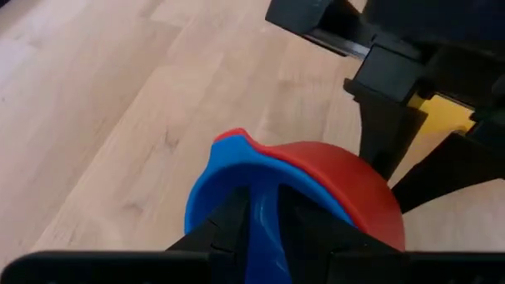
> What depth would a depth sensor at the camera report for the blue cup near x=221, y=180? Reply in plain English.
Roughly 108 millimetres from the viewpoint.
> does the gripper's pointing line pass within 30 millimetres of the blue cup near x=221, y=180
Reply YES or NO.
YES.
